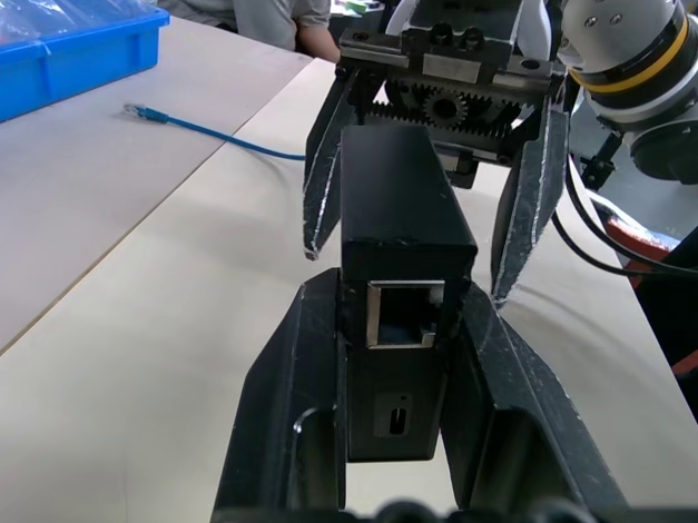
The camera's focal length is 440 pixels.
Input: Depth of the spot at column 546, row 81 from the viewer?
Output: 13.4 cm
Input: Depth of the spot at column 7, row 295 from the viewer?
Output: 23.7 cm
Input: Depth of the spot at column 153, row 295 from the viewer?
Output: 25.9 cm
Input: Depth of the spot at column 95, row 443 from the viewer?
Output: 19.0 cm
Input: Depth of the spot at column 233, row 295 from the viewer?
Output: 27.2 cm
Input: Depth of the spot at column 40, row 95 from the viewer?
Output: 37.2 cm
